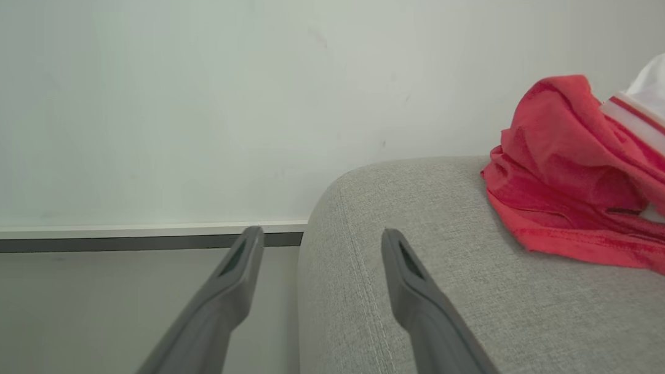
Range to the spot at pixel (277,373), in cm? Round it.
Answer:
The spot at pixel (277,373) sits about 45 cm away.
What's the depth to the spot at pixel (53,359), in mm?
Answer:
Approximately 424 mm.
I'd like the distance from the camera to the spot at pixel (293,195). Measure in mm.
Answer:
The spot at pixel (293,195) sits about 629 mm away.
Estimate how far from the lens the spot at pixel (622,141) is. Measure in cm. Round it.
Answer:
Somewhere near 18 cm.
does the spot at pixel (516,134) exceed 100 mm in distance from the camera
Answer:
yes
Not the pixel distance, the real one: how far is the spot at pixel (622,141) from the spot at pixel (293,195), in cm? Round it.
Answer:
The distance is about 52 cm.
